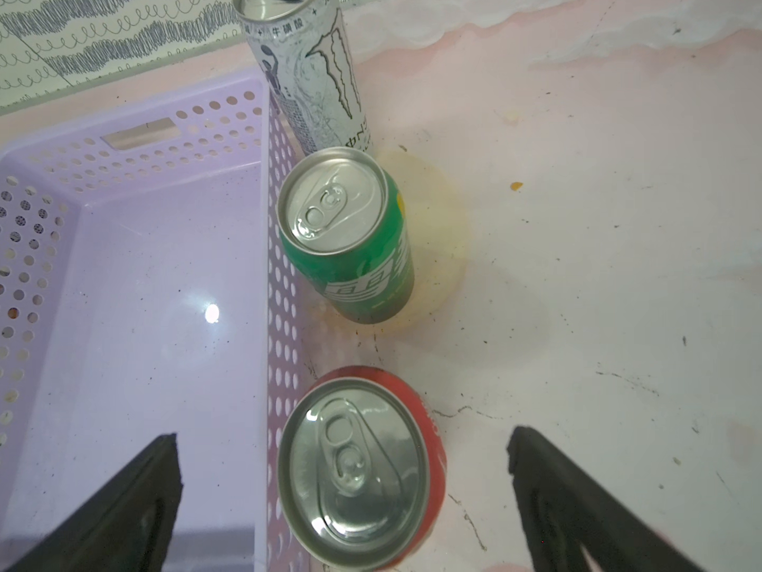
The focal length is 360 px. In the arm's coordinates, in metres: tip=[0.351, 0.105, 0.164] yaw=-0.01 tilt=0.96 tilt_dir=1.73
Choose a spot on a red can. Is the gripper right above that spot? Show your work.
Red can: at (355, 475)
Going straight down, the gripper lands at: (366, 449)
Offset right in the image ~ -0.004 m
Offset up in the image ~ -0.008 m
Image right, in the arm's axes = (cos(yaw), sin(yaw)) = (cos(-0.01), sin(-0.01)) = (1.000, -0.010)
Image up, in the arm's axes = (-sin(yaw), cos(yaw)) = (0.010, 1.000)
Move = offset right * image right + offset up * image up = -0.004 * (1.000, -0.010) + (-0.008) * (0.010, 1.000) = (-0.004, -0.008) m
Target = tip + move = (0.351, 0.105) + (-0.004, -0.008) = (0.347, 0.097) m
Distance to move = sqrt((-0.004)**2 + (-0.008)**2) = 0.009 m
Lined up (within 0.02 m)? 0.009 < 0.02, so yes
